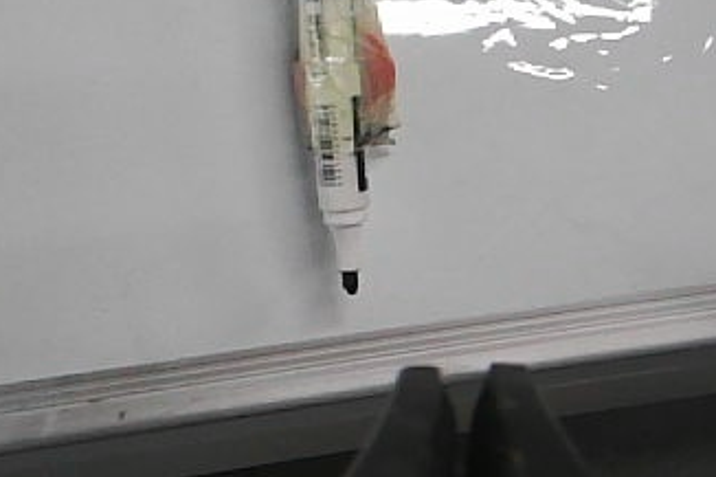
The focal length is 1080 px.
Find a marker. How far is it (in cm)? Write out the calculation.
Location: (332, 82)
Opposite edges: (299, 55), (354, 50)
Size in the image = sqrt((354 - 299)^2 + (55 - 50)^2) = 55 px
True size: about 1.5 cm
Distance = focal length * true size / size in the image = 1080 * 1.5 / 55 = 29.5 cm
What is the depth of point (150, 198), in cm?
32.0
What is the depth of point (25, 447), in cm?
31.5
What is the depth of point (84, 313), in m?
0.318
